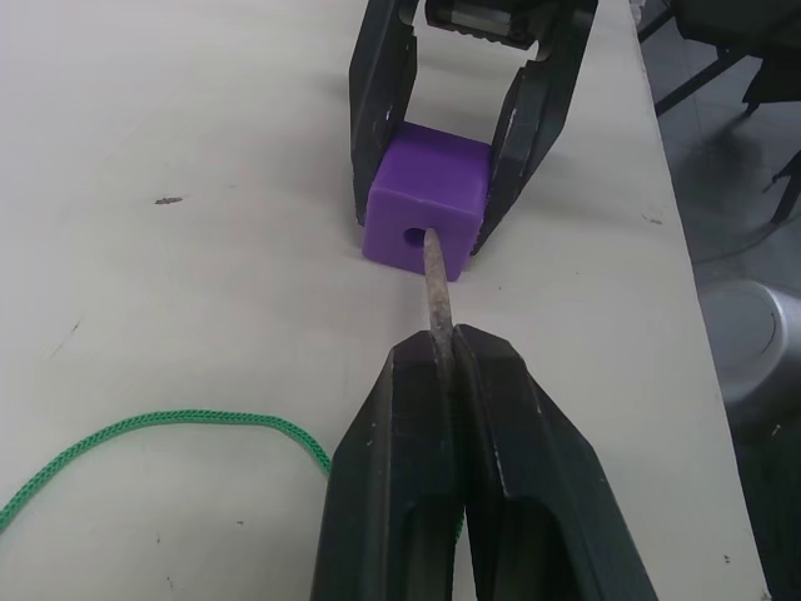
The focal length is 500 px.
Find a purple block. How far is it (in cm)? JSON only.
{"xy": [432, 178], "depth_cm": 13.5}
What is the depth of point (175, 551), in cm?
10.2
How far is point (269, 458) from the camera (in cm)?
11.5
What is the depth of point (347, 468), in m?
0.06
